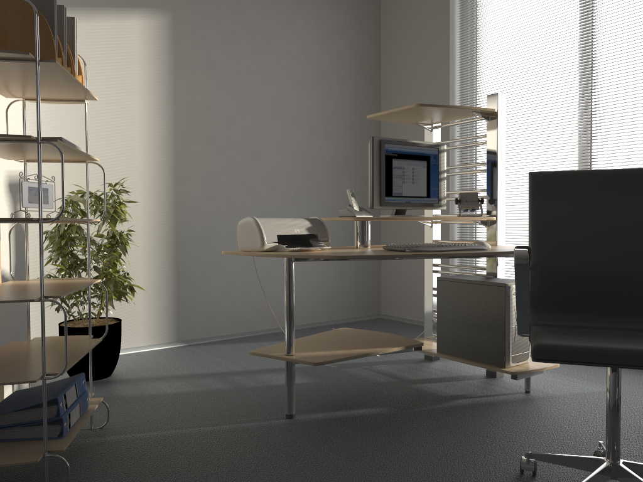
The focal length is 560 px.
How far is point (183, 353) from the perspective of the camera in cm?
371

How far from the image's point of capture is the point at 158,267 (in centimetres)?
385

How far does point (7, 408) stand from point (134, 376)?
4.08 ft

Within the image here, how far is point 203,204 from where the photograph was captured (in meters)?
4.04

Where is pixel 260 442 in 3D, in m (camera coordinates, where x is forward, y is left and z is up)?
(2.19, 0.24, -0.79)

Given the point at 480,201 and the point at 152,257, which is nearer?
the point at 480,201

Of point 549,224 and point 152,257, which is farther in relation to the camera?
point 152,257

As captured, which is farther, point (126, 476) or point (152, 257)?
point (152, 257)

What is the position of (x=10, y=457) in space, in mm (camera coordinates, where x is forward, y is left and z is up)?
(1732, 968, -675)

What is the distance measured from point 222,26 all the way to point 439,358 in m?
2.81

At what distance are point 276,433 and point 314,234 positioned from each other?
100 cm

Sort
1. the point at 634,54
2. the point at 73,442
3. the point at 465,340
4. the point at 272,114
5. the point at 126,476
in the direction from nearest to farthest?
the point at 126,476
the point at 73,442
the point at 465,340
the point at 634,54
the point at 272,114

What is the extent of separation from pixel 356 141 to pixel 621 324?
3.29 metres

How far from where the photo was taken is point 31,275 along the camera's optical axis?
133 inches

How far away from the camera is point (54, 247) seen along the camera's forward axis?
2.87 meters

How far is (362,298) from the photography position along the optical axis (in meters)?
4.95

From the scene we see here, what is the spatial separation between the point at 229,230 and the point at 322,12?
200 cm

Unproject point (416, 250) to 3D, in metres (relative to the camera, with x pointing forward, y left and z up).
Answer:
(2.40, -0.41, -0.04)

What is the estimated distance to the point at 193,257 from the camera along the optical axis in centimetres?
400

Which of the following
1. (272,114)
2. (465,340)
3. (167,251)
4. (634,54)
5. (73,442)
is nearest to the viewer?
(73,442)

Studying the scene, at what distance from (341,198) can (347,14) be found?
5.20 feet

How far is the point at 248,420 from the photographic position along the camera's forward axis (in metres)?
2.44

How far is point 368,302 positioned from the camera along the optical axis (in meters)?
4.99
